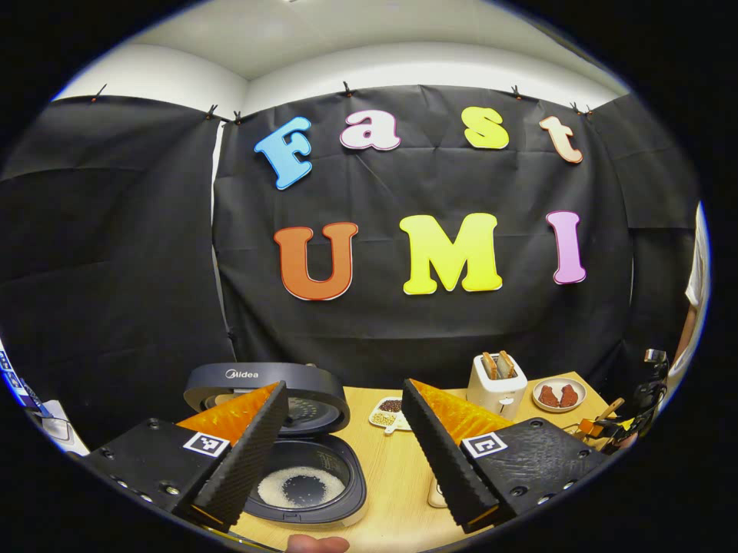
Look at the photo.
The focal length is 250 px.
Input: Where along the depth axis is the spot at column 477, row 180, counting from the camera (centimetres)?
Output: 71.6 cm
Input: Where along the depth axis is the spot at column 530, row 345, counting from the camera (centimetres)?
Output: 70.0 cm
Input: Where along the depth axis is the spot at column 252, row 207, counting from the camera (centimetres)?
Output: 85.0 cm
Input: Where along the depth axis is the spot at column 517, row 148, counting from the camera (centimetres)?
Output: 64.4 cm
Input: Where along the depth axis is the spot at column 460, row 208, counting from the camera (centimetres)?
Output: 74.5 cm
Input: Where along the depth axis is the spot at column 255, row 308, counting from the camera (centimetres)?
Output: 84.3 cm
